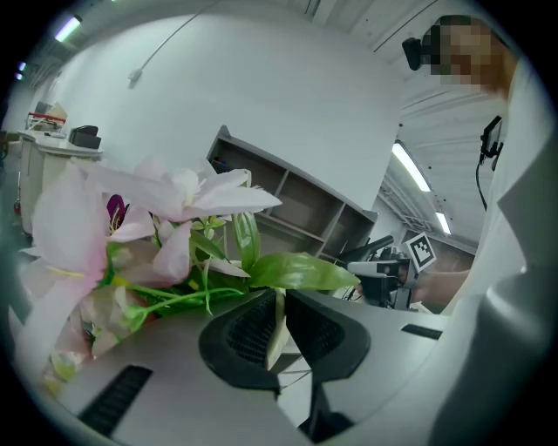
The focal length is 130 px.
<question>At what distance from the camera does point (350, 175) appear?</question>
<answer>0.715 m</answer>
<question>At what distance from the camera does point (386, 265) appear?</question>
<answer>0.213 m</answer>
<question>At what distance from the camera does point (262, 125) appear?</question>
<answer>0.582 m</answer>
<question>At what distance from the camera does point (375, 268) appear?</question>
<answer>0.217 m</answer>
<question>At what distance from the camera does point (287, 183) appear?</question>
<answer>0.651 m</answer>
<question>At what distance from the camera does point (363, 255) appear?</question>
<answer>0.543 m</answer>
